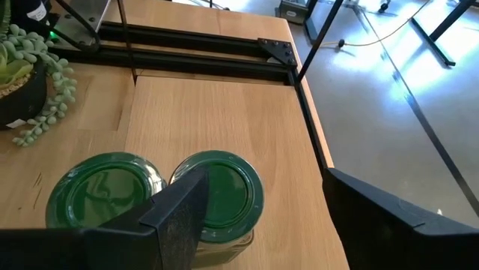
- the green-capped spice jar @ (110, 183) depth (centimetres): 10.4
- the green-capped spice jar @ (110, 183) in-plane end effector correction (centimetres; positive means right and up): (-6.8, +0.0)
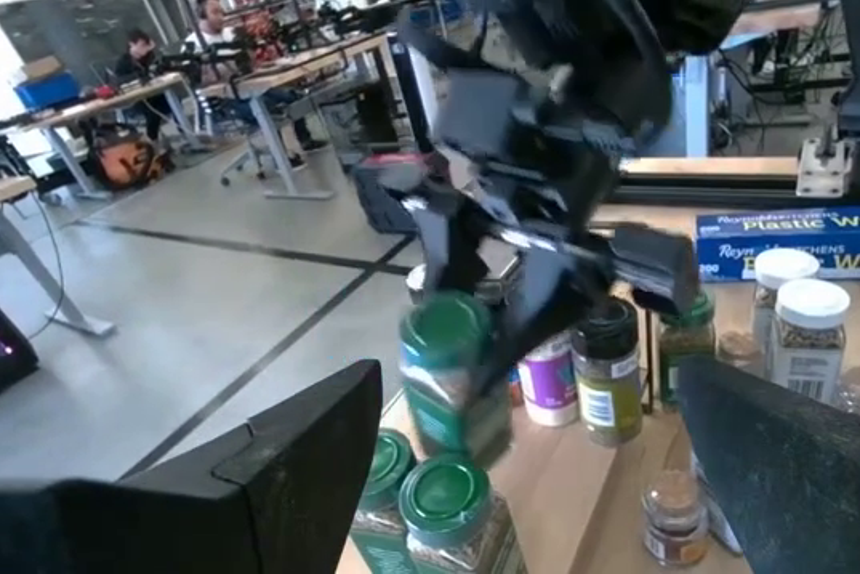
- the green-capped spice jar @ (462, 539) depth (centimetres): 23.4
- the green cap @ (447, 488) in-plane end effector correction (centimetres; use signs: + is right and up): (-2.5, -11.8)
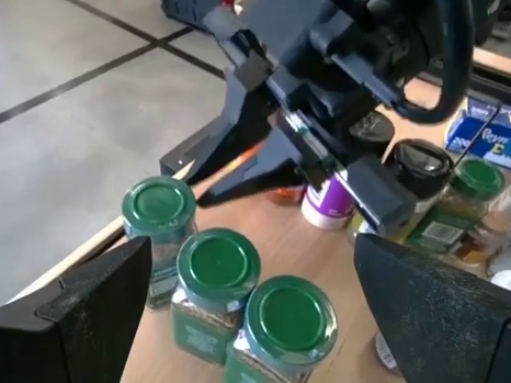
- the green cap @ (479, 180) depth (centimetres): 30.3
- the green-capped spice jar @ (286, 337) in-plane end effector correction (centimetres; count right and up as positive): (+2.2, -6.6)
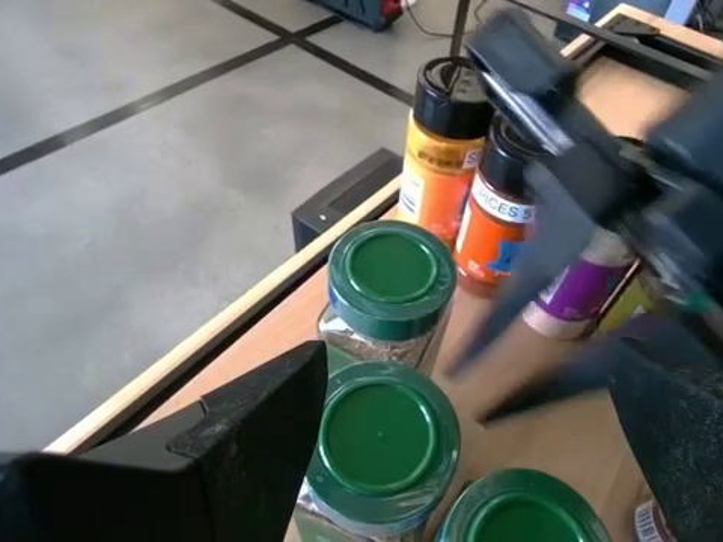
- the green-capped spice jar @ (381, 467) depth (centimetres): 12.5
- the green-capped spice jar @ (381, 467) in-plane end effector correction (centimetres; count right and up as positive): (-1.9, -3.4)
